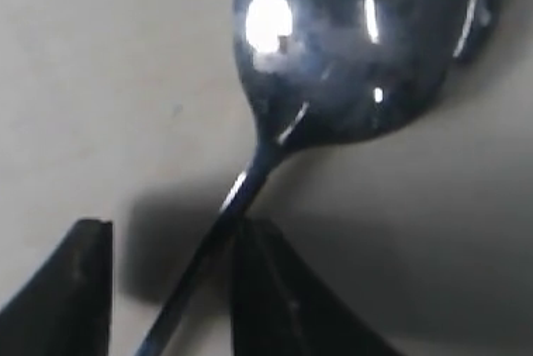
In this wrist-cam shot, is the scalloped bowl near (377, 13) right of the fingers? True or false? True
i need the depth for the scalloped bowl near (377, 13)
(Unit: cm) Somewhere near 10.7 centimetres.
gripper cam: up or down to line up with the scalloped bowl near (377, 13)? Up, in the image.
